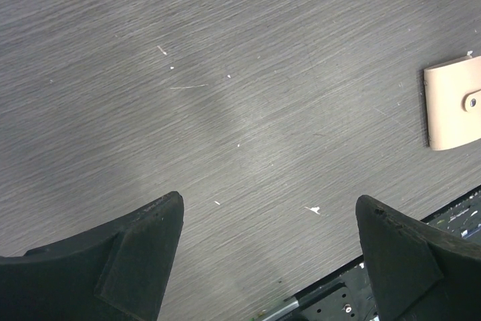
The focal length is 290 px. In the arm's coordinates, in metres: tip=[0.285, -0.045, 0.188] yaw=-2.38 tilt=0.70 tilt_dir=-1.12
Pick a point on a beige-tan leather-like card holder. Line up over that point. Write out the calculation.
Beige-tan leather-like card holder: at (455, 89)
Spot straight below the gripper: (230, 146)
Offset right in the picture ≈ 0.269 m
Offset up in the picture ≈ 0.062 m
Picture right, in the arm's axes = (cos(yaw), sin(yaw)) = (cos(-2.38), sin(-2.38)) = (-0.724, -0.690)
Picture up, in the arm's axes = (-sin(yaw), cos(yaw)) = (0.690, -0.724)
Move = offset right × picture right + offset up × picture up = 0.269 × (-0.724, -0.690) + 0.062 × (0.690, -0.724) = (-0.152, -0.230) m
Goal = tip + move = (0.285, -0.045) + (-0.152, -0.230) = (0.133, -0.275) m
Distance to move = √((-0.152)² + (-0.230)²) = 0.276 m
Lined up before the move (within 0.02 m)? 0.276 ≥ 0.02, so no
